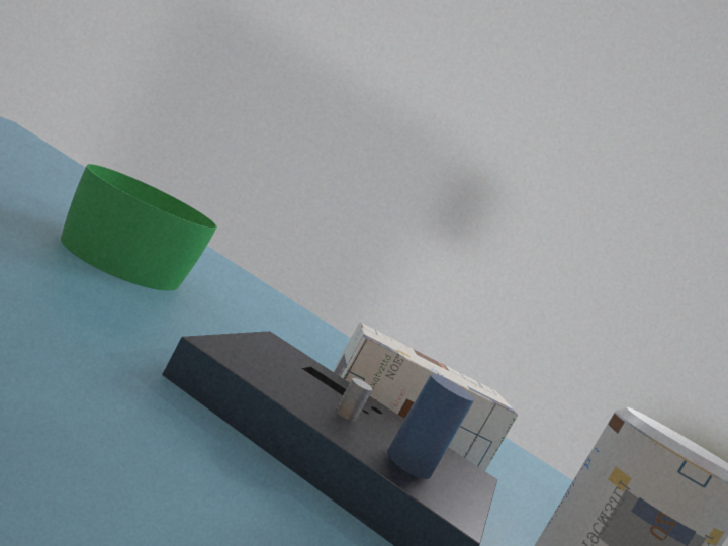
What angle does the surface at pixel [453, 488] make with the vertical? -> 90°.
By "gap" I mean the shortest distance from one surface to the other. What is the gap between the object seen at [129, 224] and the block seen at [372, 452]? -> 11.3 centimeters.
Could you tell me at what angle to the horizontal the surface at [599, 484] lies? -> 90°.
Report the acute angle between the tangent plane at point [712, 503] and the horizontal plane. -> 90°.
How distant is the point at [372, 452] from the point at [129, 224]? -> 28.0 centimeters.
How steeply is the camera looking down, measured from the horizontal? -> 5°.
